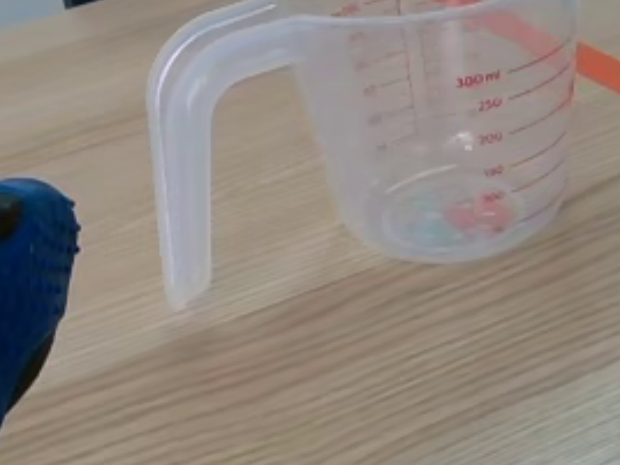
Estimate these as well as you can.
The distance between the camera and pixel (445, 202) comes out to 0.27 meters.
Measured from the camera, pixel (12, 216) is 0.10 meters away.
Pixel (514, 364) and pixel (146, 331) sit about 0.11 meters from each other.
The distance between the camera and pixel (248, 357) comes out to 0.26 meters.
